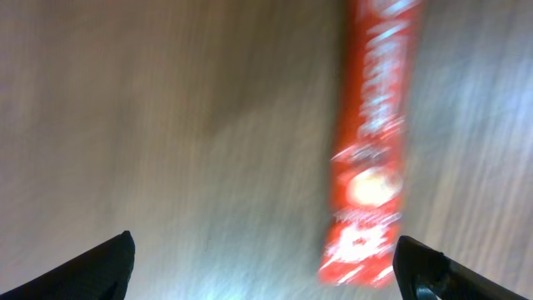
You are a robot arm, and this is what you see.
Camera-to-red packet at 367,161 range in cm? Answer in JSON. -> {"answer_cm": 12.3}
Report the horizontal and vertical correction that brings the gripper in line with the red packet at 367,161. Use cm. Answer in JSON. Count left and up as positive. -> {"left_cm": -4.7, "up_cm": 1.5}
